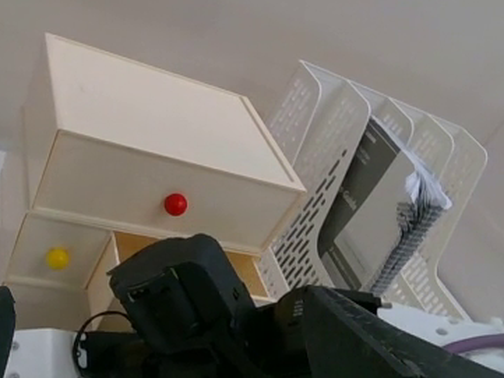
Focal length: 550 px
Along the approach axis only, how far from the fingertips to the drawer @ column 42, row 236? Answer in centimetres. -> around 20.2 cm
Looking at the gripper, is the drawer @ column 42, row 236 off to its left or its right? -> left
